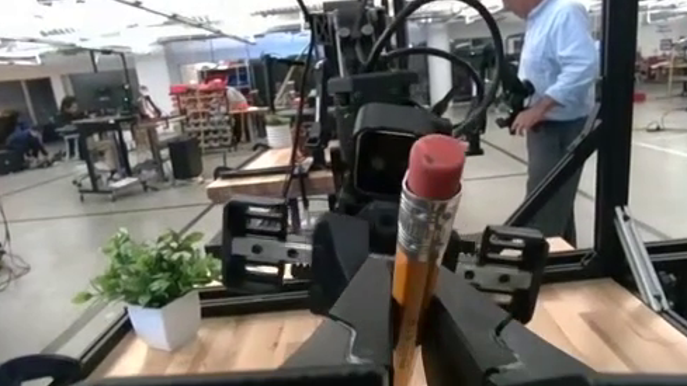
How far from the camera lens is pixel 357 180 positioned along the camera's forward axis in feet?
0.84

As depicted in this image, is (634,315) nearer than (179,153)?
Yes

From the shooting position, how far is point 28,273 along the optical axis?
3.37 meters

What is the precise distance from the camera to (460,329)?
0.07 m

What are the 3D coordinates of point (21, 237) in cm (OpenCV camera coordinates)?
(-275.1, 39.0, 407.7)

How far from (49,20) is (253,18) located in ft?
6.26

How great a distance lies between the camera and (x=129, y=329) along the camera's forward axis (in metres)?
0.67

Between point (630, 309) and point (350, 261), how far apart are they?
49.5 cm

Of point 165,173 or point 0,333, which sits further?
point 165,173

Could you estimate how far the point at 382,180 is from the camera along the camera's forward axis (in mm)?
254

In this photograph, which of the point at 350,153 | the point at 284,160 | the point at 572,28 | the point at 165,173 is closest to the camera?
the point at 350,153

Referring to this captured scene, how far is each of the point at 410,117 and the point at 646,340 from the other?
44.8cm

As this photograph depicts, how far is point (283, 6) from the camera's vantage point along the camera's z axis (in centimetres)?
456.3

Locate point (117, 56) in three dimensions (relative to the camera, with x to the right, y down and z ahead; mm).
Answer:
(-2318, -1401, 4886)

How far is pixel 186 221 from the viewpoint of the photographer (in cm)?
375.2

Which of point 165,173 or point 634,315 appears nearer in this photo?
point 634,315

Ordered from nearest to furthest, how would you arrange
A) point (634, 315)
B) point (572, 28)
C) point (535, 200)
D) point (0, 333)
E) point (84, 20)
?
point (634, 315) → point (535, 200) → point (572, 28) → point (0, 333) → point (84, 20)

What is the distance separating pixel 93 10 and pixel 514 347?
540.6 centimetres

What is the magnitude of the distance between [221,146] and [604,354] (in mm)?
4808

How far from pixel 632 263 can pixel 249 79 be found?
465.9 centimetres

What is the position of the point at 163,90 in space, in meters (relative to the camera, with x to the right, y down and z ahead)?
(-1.863, -1.067, 4.915)

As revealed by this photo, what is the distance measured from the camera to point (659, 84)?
14.780 ft

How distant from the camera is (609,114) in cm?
59.1
